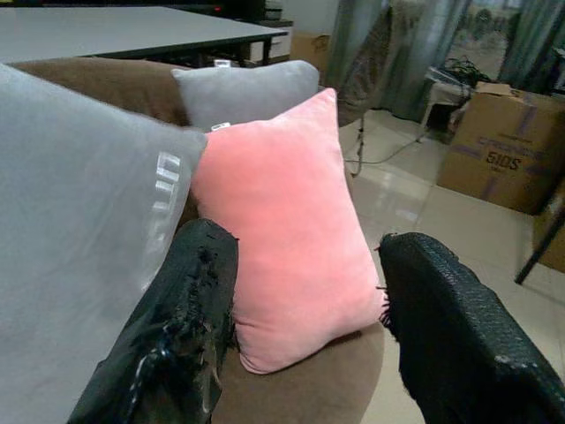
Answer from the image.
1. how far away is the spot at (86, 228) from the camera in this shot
0.305 m
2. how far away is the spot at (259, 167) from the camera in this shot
0.532 m
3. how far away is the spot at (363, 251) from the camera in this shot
0.590 m
